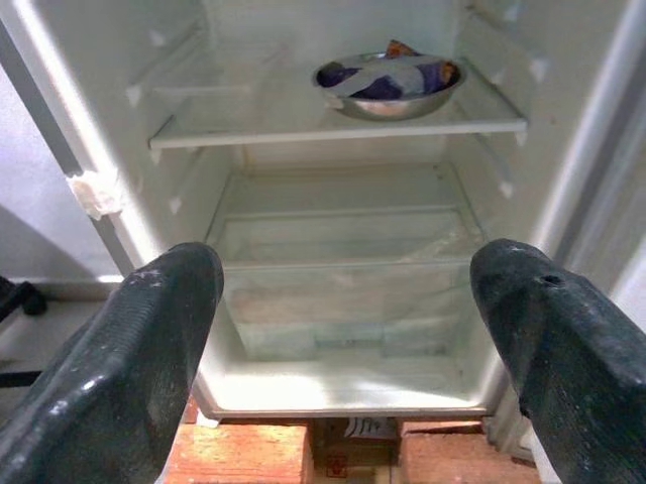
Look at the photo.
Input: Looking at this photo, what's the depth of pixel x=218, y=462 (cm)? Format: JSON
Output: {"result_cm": 63.2}
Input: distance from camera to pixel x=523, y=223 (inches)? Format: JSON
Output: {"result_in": 16.6}
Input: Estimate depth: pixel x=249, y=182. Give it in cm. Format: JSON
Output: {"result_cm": 72.4}
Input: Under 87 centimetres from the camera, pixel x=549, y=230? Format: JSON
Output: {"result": true}
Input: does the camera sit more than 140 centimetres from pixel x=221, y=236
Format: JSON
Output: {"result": false}
